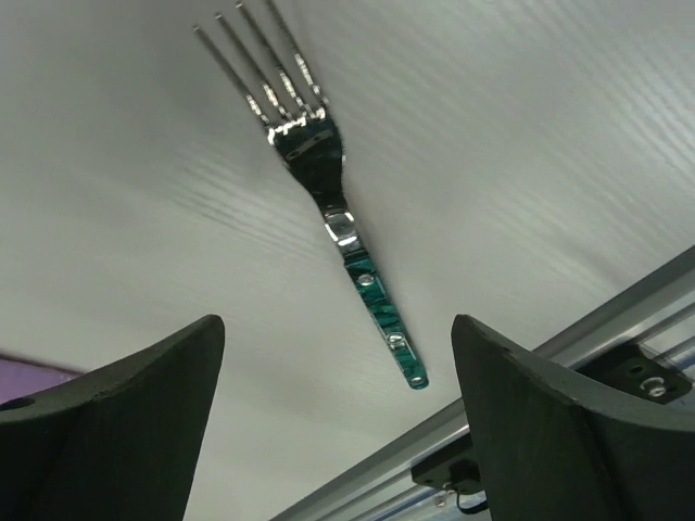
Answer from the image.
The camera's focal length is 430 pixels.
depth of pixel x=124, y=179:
15.6 centimeters
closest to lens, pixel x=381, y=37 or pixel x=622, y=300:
pixel x=381, y=37
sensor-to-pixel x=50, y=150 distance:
14.7 centimeters
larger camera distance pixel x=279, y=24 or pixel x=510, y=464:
pixel x=279, y=24
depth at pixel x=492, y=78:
13.6 centimeters
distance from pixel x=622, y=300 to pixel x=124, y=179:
23.6 centimeters
